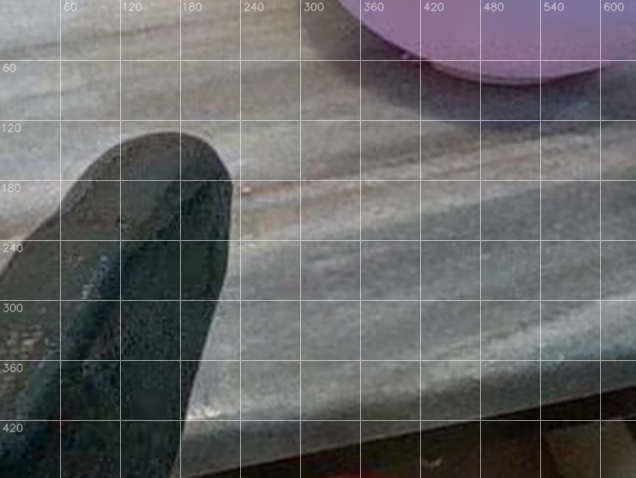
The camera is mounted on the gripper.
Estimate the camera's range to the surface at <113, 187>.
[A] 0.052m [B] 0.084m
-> B
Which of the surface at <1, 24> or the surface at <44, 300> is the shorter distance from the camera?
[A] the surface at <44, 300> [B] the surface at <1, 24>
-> A
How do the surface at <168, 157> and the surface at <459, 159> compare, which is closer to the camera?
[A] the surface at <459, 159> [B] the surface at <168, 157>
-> B
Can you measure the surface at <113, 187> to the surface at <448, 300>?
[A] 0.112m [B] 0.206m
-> A
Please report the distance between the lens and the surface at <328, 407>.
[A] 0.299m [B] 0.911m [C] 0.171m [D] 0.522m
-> C
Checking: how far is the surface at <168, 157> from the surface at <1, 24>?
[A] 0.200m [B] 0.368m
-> A
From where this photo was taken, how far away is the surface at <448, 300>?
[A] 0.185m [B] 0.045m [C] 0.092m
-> A
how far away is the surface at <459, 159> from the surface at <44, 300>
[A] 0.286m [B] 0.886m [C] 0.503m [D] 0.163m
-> D
